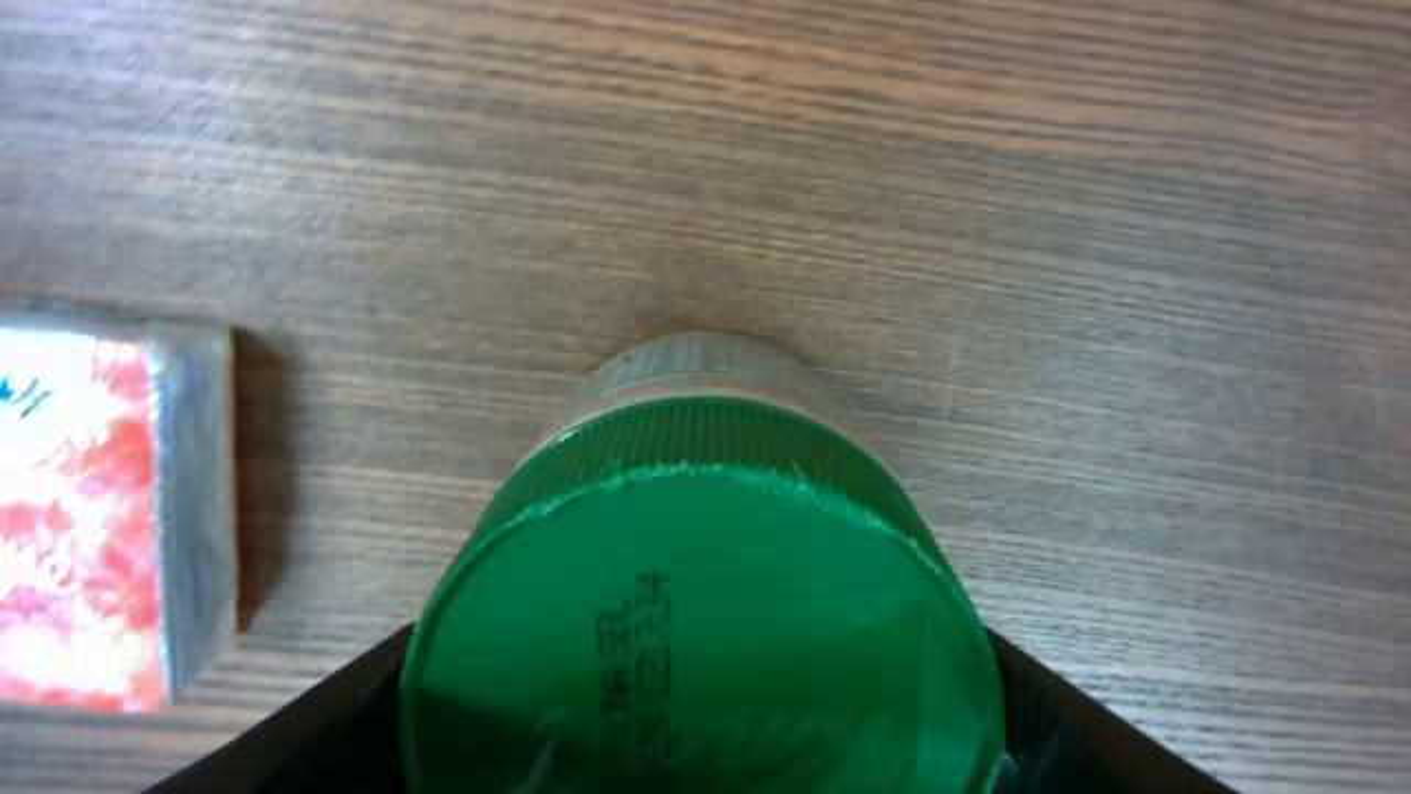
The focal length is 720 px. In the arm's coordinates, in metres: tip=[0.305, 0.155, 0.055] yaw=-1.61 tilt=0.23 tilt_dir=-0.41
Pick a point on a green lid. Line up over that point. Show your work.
Green lid: pixel (697, 631)
Going straight down, the gripper lands at: (697, 658)
Error right in the picture ≈ -0.002 m
Error up in the picture ≈ 0.015 m
Picture right, in the arm's axes = (cos(yaw), sin(yaw)) = (cos(-1.61), sin(-1.61)) = (-0.039, -0.999)
Picture up, in the arm's axes = (-sin(yaw), cos(yaw)) = (0.999, -0.039)
Move = error right × picture right + error up × picture up = -0.002 × (-0.039, -0.999) + 0.015 × (0.999, -0.039) = (0.015, 0.001) m
New position = tip + move = (0.305, 0.155) + (0.015, 0.001) = (0.320, 0.156) m
Distance to move = √(0.015² + 0.001²) = 0.015 m
Lined up already (within 0.02 m)? 0.015 < 0.02, so yes
